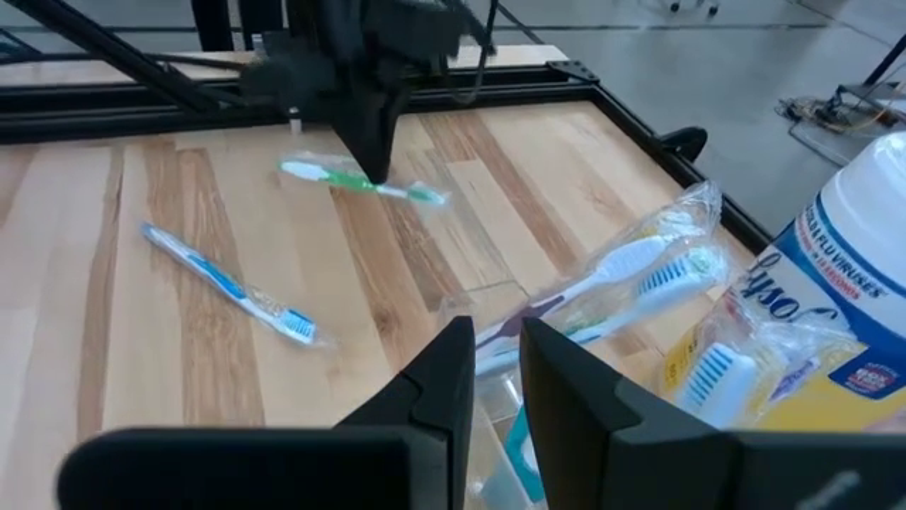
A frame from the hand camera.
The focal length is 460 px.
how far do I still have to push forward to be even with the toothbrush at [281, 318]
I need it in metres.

0.203

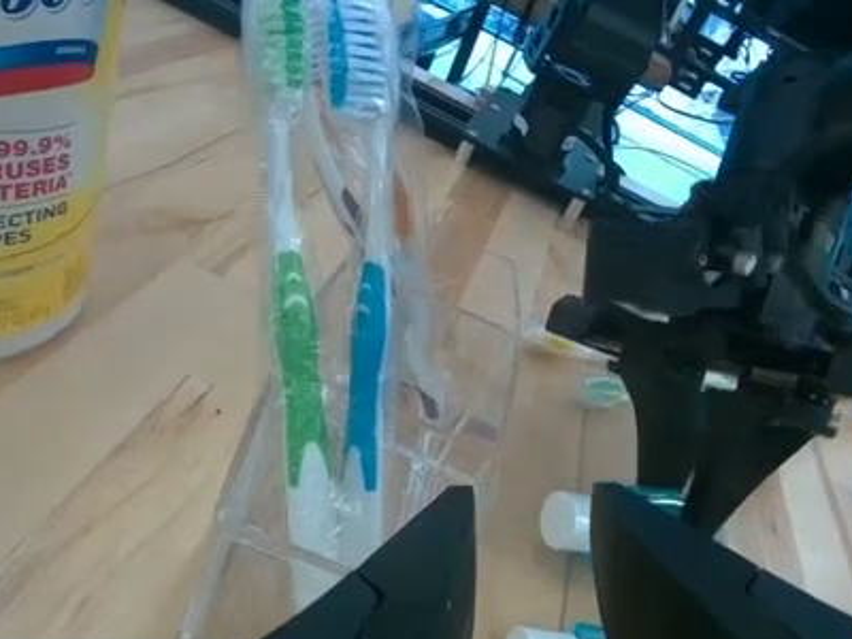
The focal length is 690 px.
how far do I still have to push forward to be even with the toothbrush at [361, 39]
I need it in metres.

0.080

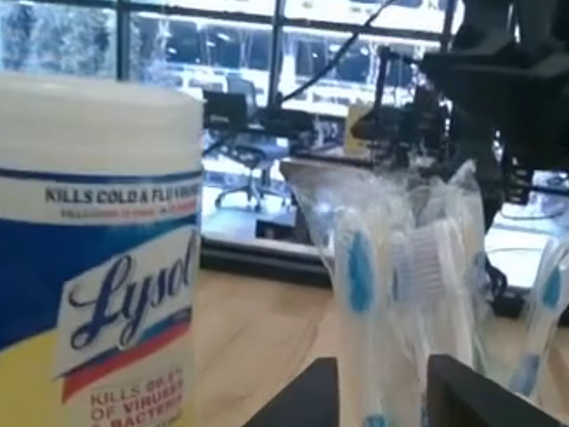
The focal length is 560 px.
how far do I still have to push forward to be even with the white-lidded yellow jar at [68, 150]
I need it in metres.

0.114

